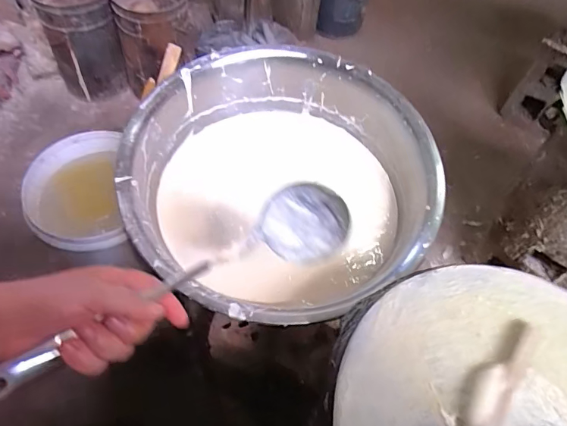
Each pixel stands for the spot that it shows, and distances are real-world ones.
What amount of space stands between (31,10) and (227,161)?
1441 mm

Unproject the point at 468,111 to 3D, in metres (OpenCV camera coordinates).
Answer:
(0.881, -0.485, 2.039)

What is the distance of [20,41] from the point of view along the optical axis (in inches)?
68.68

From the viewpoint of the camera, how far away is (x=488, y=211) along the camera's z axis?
1.690m

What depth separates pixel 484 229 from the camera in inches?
64.09

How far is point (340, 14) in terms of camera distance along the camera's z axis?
6.672 ft

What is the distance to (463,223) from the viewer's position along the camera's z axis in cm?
166.9

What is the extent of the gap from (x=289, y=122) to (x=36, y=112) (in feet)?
4.112

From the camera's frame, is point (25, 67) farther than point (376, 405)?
Yes

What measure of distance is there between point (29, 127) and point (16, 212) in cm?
41.5

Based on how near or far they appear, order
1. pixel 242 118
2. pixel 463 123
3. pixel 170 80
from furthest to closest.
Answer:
pixel 463 123 > pixel 242 118 > pixel 170 80

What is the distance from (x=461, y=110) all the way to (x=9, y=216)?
194.9 cm

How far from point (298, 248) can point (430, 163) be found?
0.397 metres

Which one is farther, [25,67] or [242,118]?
[25,67]

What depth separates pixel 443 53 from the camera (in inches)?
80.48

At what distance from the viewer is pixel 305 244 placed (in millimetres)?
488

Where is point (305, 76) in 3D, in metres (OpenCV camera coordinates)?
(0.046, -0.292, 0.906)

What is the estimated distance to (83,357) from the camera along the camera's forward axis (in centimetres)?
32.6

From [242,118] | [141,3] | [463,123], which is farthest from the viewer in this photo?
[463,123]

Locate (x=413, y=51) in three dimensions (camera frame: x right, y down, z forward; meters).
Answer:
(0.631, -0.786, 2.069)

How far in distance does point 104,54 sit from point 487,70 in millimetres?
1729

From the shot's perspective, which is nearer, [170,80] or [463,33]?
[170,80]

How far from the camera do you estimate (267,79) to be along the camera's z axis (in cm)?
91.1
